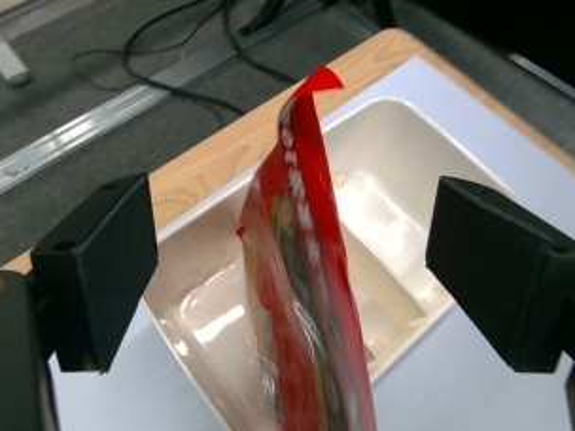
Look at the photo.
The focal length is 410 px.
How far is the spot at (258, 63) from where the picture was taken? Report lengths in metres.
I'd say 1.306 m.
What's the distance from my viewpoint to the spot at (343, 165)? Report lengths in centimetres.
That's 36.4 cm.
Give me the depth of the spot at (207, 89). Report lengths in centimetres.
It's about 123.8 cm away.
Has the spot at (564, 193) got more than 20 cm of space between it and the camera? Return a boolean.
True
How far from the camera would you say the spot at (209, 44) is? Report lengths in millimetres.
1330 mm or so.
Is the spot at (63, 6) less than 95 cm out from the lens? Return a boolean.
False
